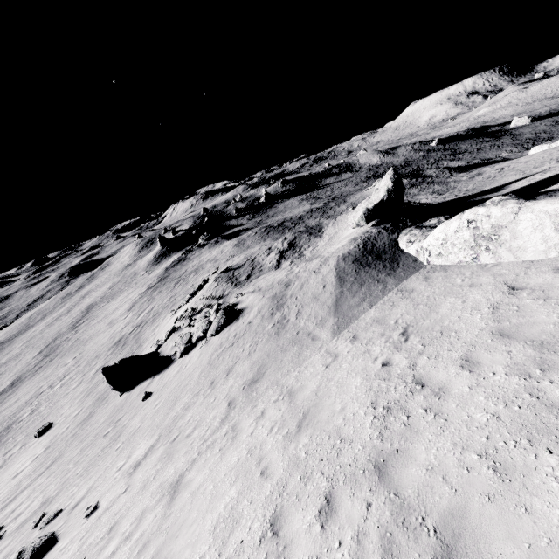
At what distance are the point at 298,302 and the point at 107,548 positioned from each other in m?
10.8

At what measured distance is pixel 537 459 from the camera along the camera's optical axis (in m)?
3.80

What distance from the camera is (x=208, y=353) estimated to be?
1571cm

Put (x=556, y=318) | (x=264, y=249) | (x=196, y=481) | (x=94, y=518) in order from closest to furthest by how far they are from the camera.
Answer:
(x=556, y=318)
(x=196, y=481)
(x=94, y=518)
(x=264, y=249)

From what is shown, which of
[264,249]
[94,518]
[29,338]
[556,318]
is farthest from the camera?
[29,338]

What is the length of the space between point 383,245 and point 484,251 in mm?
5669

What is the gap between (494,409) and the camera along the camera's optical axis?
4.80m

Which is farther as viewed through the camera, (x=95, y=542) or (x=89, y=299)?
(x=89, y=299)

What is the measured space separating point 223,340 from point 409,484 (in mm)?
12573

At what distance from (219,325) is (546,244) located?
15.1 m

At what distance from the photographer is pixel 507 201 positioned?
31.1ft

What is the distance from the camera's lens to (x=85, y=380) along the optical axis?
29.2m

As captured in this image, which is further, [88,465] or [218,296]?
[218,296]

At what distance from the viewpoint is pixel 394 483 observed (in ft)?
15.1

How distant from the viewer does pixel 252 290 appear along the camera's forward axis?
1989 cm

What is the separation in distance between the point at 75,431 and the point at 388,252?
23.2 m

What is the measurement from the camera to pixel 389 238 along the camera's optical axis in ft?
52.1

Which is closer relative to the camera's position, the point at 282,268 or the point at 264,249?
the point at 282,268

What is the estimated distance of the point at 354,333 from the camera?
1055 centimetres

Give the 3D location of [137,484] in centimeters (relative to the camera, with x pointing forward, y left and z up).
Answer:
(926, 470, -678)

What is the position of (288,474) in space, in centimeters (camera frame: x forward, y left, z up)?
(604, -20, -422)

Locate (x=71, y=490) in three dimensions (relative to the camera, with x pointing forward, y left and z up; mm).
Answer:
(11883, 8856, -8968)

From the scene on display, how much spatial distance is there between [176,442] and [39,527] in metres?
6.24
